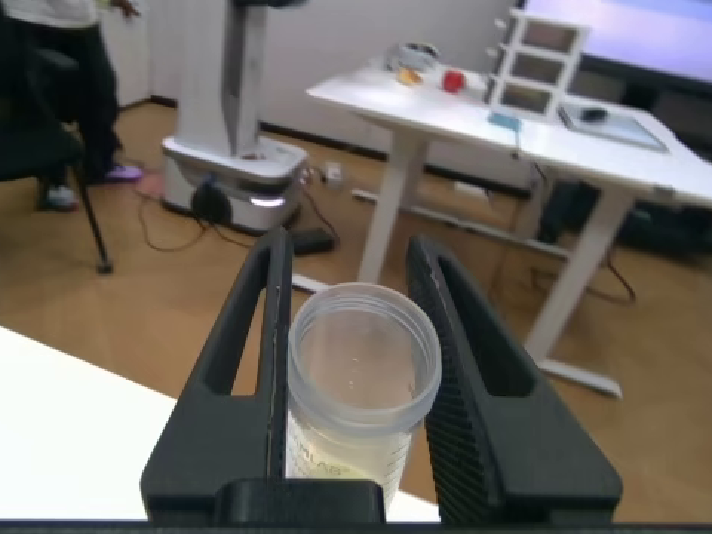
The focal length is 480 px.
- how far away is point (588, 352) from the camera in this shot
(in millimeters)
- Looks like 1824 millimeters.
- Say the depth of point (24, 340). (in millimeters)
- Around 406 millimeters.
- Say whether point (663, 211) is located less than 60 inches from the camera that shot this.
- Nope
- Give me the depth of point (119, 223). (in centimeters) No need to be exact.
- It's roughly 189 centimeters from the lens.
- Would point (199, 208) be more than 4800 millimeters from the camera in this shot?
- Nope
